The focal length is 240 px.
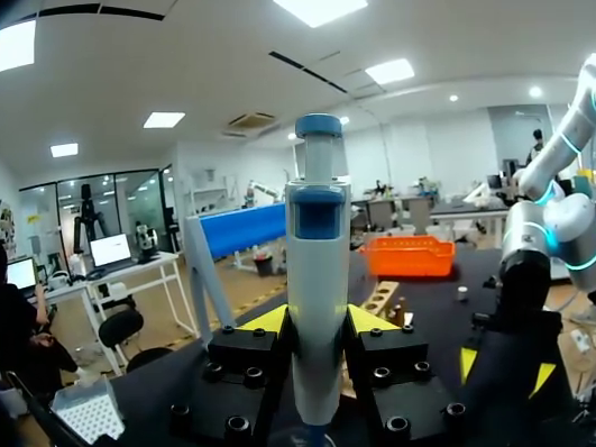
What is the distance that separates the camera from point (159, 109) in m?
2.784

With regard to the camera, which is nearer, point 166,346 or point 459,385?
point 459,385

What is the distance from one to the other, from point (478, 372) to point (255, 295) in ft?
8.438

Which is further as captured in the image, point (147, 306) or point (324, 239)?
point (147, 306)

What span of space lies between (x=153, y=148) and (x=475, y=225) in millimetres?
6230

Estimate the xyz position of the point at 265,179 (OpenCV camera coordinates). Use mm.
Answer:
(-842, -1133, 6028)

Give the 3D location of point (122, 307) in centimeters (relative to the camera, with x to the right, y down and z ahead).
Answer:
(-224.3, 106.1, 229.0)

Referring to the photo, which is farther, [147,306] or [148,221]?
[148,221]

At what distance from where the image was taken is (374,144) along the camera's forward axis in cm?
532.5

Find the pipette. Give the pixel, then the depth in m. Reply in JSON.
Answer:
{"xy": [317, 308], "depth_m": 0.097}

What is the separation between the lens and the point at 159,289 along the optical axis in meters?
3.121

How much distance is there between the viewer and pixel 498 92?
2691 mm

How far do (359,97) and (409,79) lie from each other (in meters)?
0.996

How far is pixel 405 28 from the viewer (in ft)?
5.375

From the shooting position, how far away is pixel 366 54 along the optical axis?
2240 mm

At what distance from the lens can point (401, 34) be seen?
1752 millimetres

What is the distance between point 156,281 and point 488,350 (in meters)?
1.884

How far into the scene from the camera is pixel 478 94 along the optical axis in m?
2.982
